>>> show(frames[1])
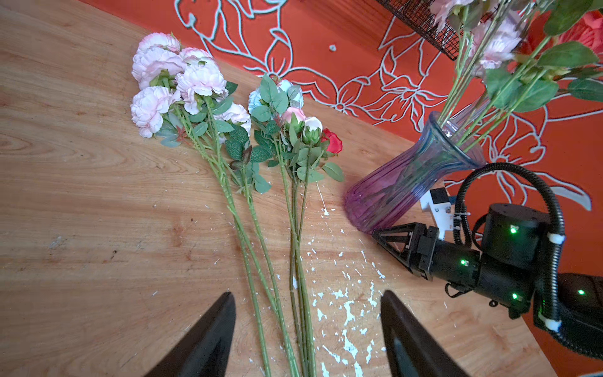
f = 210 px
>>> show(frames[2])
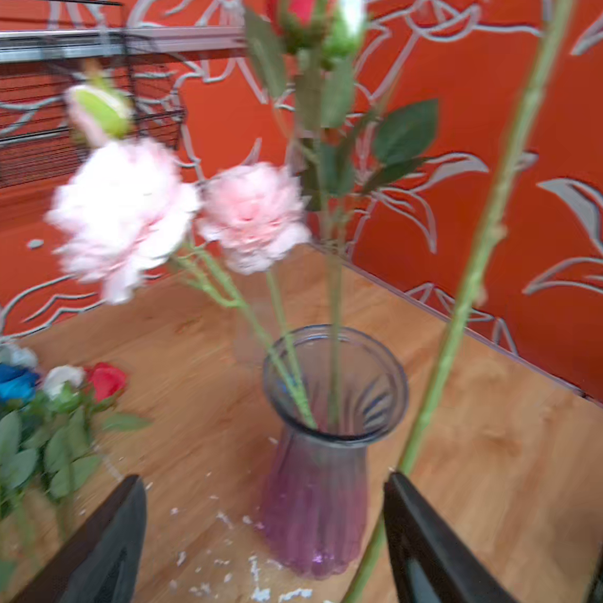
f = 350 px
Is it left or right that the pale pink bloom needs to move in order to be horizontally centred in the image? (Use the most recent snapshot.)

Right.

